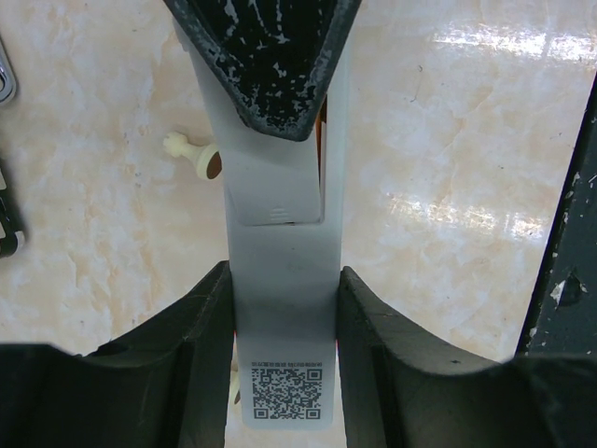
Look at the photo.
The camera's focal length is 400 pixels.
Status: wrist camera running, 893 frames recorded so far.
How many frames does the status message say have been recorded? The status message says 893 frames have been recorded.
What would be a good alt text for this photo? A gripper's dark fingers near a long white device with a square code on its end, above a marble-patterned surface.
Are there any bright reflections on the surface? Yes, there are bright patches of glare on the right side of the pale surface.
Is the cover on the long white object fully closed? No, the cover is partly open, with a gap along one side.
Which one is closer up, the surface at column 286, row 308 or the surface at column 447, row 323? the surface at column 286, row 308
